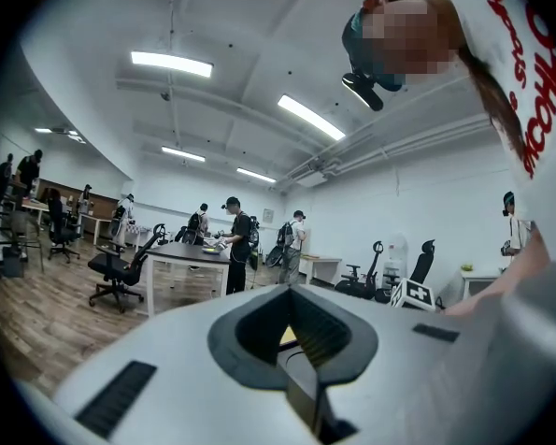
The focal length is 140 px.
depth offset point (241, 173) relative to point (302, 128) = 1.86 m
depth offset point (319, 280) relative to point (395, 215) = 1.32 m
point (273, 280) distance from viewpoint = 3.30 m
camera-to-point (254, 150) distance = 3.65 m
camera range to point (235, 139) = 3.28 m
